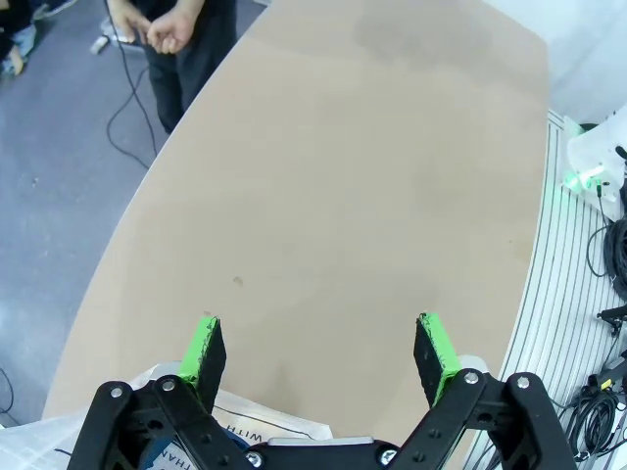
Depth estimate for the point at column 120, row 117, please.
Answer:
It's roughly 55.5 in from the lens.
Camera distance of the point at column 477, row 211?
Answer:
About 20.3 in.
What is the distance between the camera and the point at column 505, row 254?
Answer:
The camera is 19.9 in from the point at column 505, row 254.
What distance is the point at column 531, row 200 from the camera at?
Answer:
21.1 in, roughly.
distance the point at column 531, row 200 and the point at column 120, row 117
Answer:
Just about 63.9 in.
